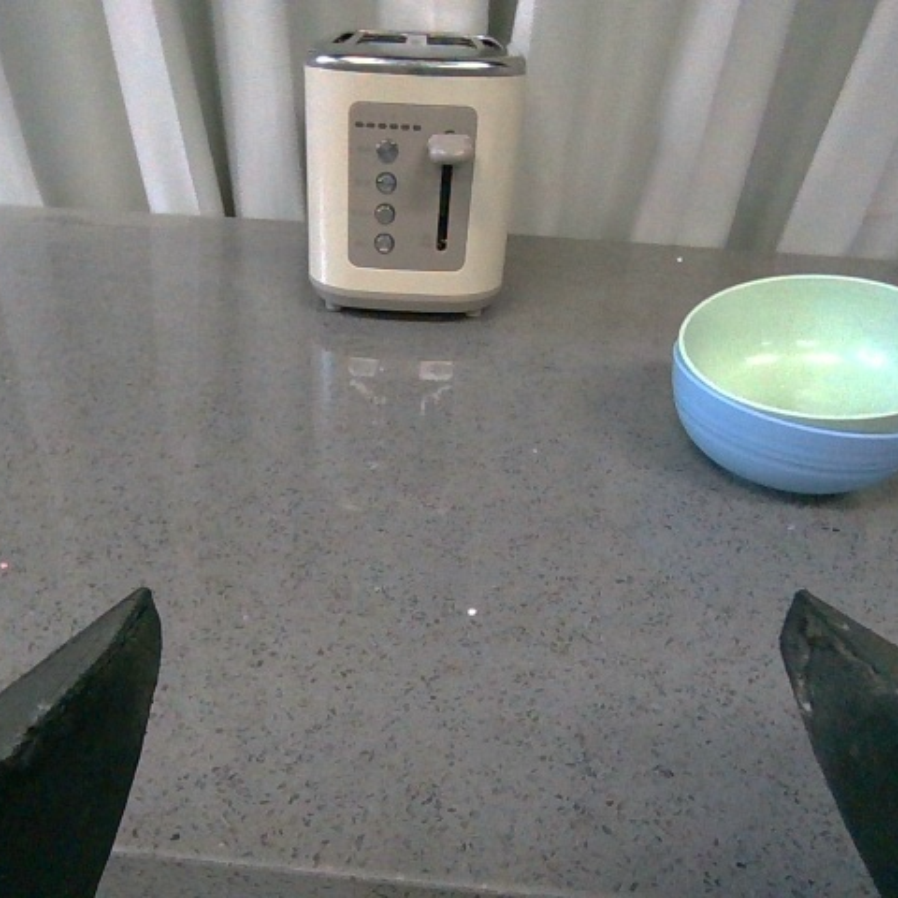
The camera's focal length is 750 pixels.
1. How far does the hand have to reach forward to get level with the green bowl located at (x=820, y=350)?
Approx. 34 centimeters.
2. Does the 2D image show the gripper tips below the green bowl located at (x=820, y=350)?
Yes.
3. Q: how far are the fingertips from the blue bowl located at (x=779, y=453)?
Roughly 32 centimeters.
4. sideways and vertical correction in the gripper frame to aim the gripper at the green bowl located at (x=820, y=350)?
You'd move 25 centimeters right and 9 centimeters down.
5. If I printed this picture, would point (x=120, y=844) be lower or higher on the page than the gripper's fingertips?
Point (x=120, y=844) is lower in the picture.
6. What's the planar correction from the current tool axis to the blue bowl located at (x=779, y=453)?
Move 18 centimeters right and 11 centimeters down.
